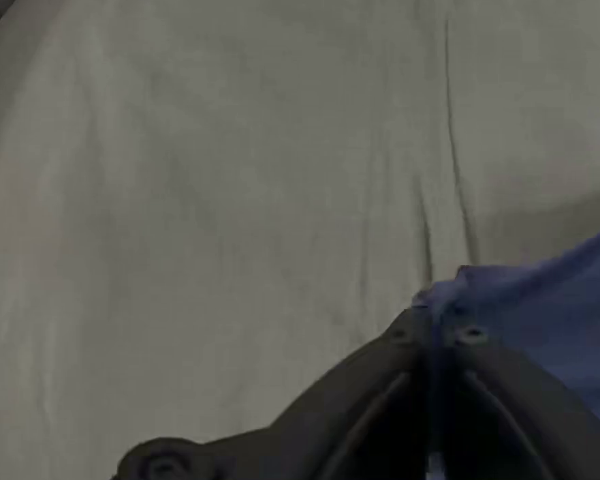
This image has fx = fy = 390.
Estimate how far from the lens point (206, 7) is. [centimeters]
28.1 centimeters
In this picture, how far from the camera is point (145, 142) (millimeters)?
245 millimeters
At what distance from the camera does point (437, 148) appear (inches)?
7.7 inches
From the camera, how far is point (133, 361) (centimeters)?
20.4 centimeters
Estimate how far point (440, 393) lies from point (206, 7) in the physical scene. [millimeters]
316 millimeters
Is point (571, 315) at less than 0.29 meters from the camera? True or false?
true
